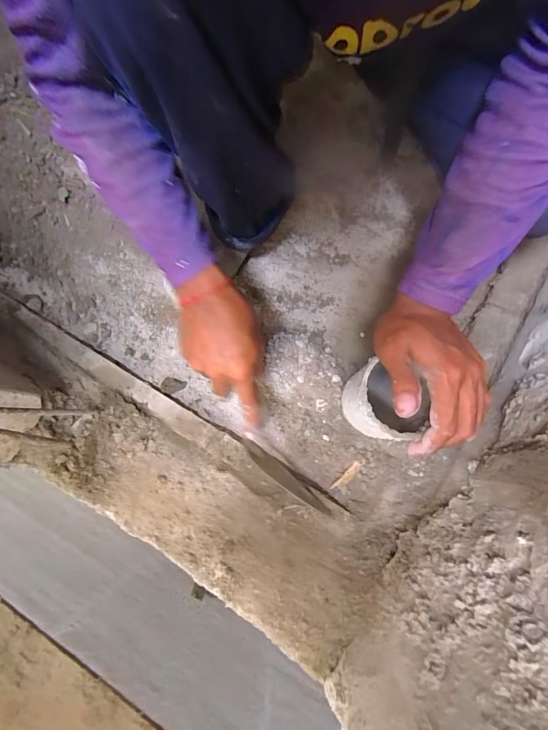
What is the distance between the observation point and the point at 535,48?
26.5 centimetres

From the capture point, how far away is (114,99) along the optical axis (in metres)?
0.308

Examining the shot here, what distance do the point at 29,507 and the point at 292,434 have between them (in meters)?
2.078

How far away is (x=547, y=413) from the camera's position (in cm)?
29.8

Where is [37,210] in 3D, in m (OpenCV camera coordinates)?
(-0.402, -0.264, 0.622)

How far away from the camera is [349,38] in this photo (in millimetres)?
263

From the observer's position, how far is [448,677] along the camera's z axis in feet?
0.832

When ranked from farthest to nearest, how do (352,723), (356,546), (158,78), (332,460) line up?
(332,460) > (356,546) > (352,723) > (158,78)

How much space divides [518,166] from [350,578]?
451mm

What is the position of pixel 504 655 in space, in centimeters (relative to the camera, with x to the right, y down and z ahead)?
(13.8, 17.5, 21.9)

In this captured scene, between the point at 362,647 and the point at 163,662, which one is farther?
the point at 163,662

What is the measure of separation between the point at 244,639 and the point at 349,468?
2.095m

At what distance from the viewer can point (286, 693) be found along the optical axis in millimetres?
1853

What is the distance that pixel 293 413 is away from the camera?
52.2 cm

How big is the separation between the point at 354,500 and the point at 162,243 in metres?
0.387

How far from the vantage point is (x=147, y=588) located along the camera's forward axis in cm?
204.0

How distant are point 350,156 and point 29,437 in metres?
0.633

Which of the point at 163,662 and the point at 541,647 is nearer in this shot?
the point at 541,647

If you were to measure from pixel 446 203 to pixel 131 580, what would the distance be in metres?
2.363

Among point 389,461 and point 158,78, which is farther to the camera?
point 389,461

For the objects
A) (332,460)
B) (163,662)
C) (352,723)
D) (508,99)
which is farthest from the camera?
(163,662)

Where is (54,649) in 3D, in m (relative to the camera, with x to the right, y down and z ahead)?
(-0.256, 0.332, 0.426)

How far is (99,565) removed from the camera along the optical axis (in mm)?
2008
